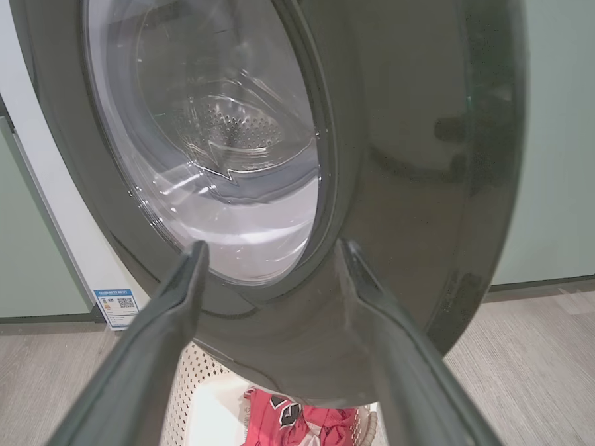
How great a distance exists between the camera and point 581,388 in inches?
24.42

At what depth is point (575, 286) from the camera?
83.9 cm

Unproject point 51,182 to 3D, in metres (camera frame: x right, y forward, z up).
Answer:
(-0.356, 0.448, 0.058)

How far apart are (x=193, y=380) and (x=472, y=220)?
580 millimetres

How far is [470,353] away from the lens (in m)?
0.68

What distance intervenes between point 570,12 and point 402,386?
21.76 inches

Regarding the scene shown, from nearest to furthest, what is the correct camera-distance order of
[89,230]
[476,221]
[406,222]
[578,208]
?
[476,221] < [406,222] < [89,230] < [578,208]

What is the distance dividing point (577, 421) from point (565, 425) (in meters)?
0.03

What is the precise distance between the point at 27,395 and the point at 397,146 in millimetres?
797

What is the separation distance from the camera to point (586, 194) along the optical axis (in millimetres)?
592

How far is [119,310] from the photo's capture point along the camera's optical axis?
2.054ft

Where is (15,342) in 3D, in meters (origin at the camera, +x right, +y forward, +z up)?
(-0.616, 0.673, -0.263)

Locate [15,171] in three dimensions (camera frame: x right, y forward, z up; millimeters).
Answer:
(-401, 432, 73)

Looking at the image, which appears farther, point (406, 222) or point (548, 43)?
point (548, 43)

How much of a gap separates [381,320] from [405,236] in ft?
0.24

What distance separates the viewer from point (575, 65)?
443 mm

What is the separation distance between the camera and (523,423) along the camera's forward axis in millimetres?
566

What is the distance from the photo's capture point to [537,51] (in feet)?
1.40

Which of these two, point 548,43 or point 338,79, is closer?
point 338,79

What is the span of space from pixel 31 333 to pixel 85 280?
0.899 feet

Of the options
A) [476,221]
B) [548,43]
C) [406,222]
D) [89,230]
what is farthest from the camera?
[89,230]

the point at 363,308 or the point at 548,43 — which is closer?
the point at 363,308

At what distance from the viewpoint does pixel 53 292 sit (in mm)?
580
